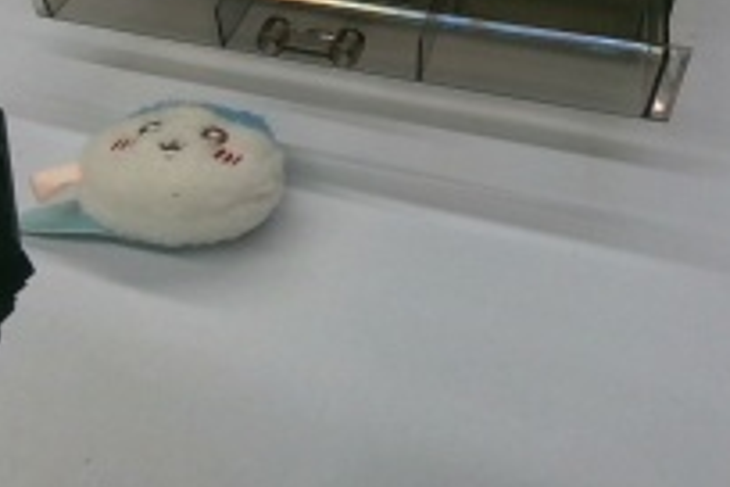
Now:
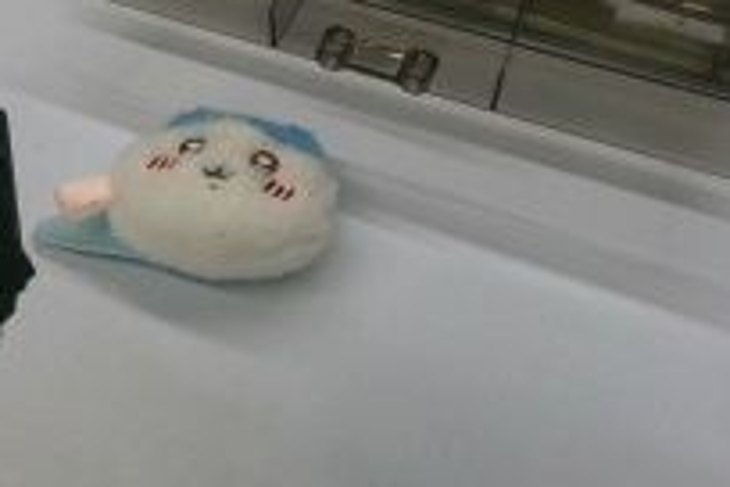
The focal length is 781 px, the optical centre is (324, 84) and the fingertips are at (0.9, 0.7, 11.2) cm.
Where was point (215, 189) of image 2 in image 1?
[170, 158]
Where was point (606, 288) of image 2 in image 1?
[539, 231]
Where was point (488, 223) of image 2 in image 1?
[427, 186]
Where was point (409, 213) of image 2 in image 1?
[354, 183]
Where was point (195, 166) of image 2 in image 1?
[152, 142]
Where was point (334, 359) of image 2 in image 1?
[288, 307]
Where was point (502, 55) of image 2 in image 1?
[420, 26]
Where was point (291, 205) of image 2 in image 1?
[239, 168]
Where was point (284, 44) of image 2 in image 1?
[232, 44]
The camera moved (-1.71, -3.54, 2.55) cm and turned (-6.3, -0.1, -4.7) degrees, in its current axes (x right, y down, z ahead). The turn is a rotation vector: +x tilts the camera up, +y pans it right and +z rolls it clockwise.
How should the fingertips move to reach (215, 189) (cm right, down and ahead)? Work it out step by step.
In image 1: (170, 158)
Lens distortion: small
Corrected for the turn = (170, 158) rotated by (6.3, 0.1, 4.7) degrees = (170, 59)
Shift in y = 59 - 189 = -130 px
Pixels from centre = 59 - 84 = -25 px
Depth = (focal length · move down - pixels from centre · move ahead) / shift = (781 · (-3.54) - (-25) · 2.55) / (-130) = (-2764.74 - (-63.75)) / (-130) = -2700.99 / (-130) = 20.8 cm
Right of the camera = (x - centre x) · depth / focal length = (215 - 324) · 20.8 / 781 = -2.9 cm
Down from the camera = (y - centre y) · depth / focal length = (189 - 84) · 20.8 / 781 = 2.8 cm
Offset = (right, down, depth) - fingertips = (-2.9, 2.8, 20.8) - (0.9, 0.7, 11.2) = (-3.8, 2.1, 9.6) cm
Is that point where the fingertips would close? no
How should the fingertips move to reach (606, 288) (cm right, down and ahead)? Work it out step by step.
In image 1: (539, 231)
Lens distortion: small
Corrected for the turn = (539, 231) rotated by (6.3, 0.1, 4.7) degrees = (528, 160)
Shift in y = 160 - 288 = -128 px
Pixels from centre = 160 - 84 = 76 px
Depth = (focal length · move down - pixels from centre · move ahead) / shift = (781 · (-3.54) - 76 · 2.55) / (-128) = (-2764.74 - 193.8) / (-128) = -2958.54 / (-128) = 23.1 cm
Right of the camera = (x - centre x) · depth / focal length = (606 - 324) · 23.1 / 781 = 8.3 cm
Down from the camera = (y - centre y) · depth / focal length = (288 - 84) · 23.1 / 781 = 6.0 cm
Offset = (right, down, depth) - fingertips = (8.3, 6.0, 23.1) - (0.9, 0.7, 11.2) = (7.4, 5.3, 11.9) cm
Is that point where the fingertips would close? no
